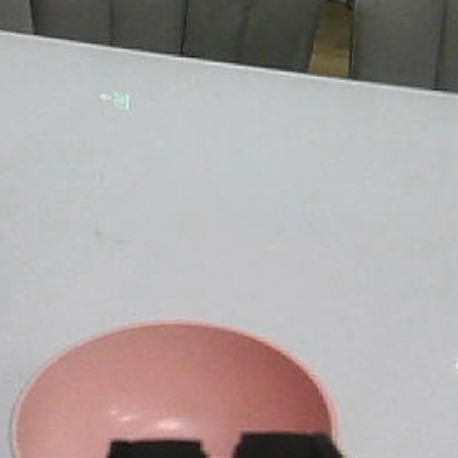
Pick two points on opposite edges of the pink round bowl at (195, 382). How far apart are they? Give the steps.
Real span ≈ 13.4 cm
Edges: (14, 454), (310, 375)
Span in pixels = √((310 - 14)² + (454 - 375)²) = 306 px
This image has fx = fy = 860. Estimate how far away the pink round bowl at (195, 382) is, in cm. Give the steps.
Depth = focal length · real span / span in pixels = 860 · 13.4 / 306 = 37.7 cm
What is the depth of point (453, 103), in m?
0.844
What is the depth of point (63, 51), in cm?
94.5
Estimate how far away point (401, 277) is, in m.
0.566
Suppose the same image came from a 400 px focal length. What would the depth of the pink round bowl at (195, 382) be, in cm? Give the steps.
Depth = focal length · real span / span in pixels = 400 · 13.4 / 306 = 17.5 cm
